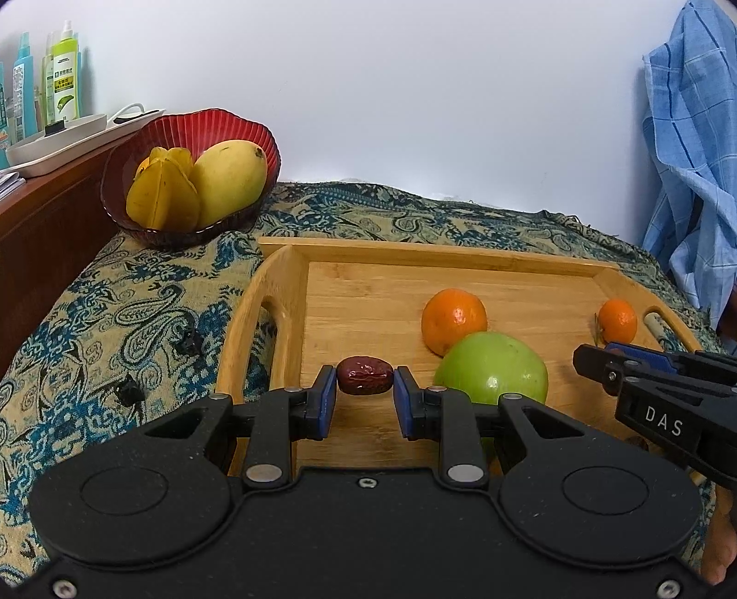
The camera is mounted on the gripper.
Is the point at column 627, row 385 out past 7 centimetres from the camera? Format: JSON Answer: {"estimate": true}
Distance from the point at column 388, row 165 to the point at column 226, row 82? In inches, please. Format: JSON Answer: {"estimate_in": 12.5}
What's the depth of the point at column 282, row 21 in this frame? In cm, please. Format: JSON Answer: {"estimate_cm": 40.9}
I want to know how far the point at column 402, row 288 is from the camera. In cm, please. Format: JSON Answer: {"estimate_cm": 27.1}
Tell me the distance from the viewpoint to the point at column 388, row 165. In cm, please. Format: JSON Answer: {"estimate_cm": 55.9}
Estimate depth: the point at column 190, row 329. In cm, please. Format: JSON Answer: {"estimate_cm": 21.4}
